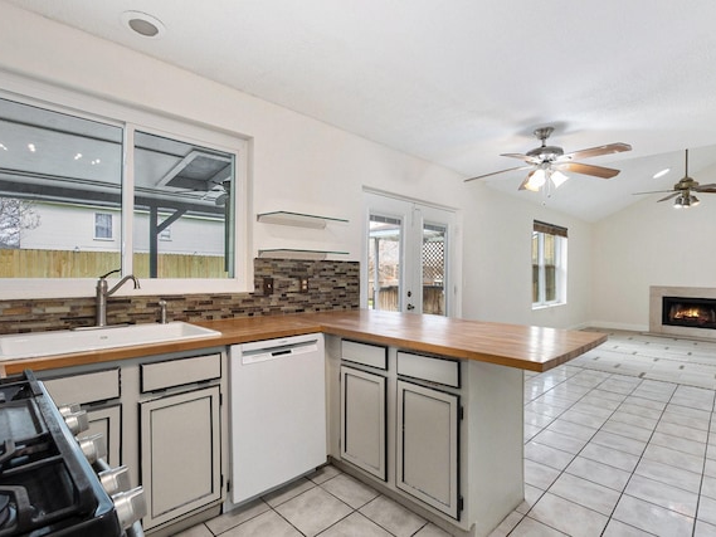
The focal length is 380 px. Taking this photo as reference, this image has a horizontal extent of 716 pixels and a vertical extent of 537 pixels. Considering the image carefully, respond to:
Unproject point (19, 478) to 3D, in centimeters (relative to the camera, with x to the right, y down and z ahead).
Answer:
(-47, 29, 52)

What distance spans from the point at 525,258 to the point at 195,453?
545cm

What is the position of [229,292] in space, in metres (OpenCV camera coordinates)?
(-0.87, 0.16, 2.56)

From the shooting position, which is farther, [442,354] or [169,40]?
[169,40]

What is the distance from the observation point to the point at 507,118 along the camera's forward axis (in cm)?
313

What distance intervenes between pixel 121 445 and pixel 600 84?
11.1 ft

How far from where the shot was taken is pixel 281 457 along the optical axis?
207 cm

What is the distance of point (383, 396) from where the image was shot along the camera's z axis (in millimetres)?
2047

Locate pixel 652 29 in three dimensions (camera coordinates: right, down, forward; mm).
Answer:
(1490, -1213, 2008)

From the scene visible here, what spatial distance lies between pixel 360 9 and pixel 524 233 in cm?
489

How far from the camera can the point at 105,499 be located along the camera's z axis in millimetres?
465

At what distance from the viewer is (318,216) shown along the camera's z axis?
9.70 feet

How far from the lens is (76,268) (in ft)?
6.62

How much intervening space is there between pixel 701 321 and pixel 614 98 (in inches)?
273

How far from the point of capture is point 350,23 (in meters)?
1.94

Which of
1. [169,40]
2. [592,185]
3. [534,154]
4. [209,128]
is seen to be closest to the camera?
[169,40]

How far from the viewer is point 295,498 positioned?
2079mm

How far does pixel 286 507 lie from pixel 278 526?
0.49ft

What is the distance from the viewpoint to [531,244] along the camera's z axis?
20.5 feet

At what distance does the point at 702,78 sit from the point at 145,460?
3.81 meters

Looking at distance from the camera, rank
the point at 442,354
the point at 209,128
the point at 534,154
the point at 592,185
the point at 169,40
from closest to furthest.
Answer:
the point at 442,354 → the point at 169,40 → the point at 209,128 → the point at 534,154 → the point at 592,185

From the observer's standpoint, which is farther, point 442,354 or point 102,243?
point 102,243

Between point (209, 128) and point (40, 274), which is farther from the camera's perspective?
point (209, 128)
